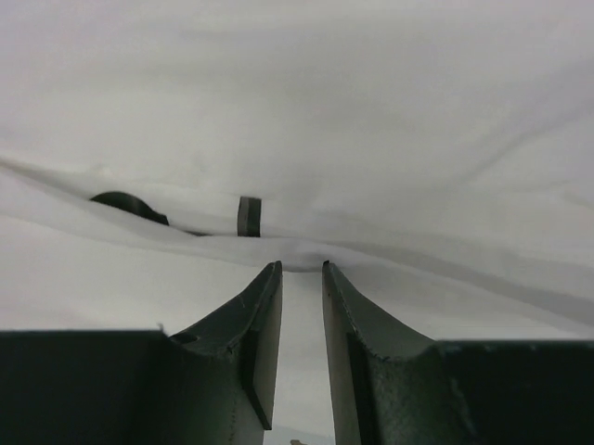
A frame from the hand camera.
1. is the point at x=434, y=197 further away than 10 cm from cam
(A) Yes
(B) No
A
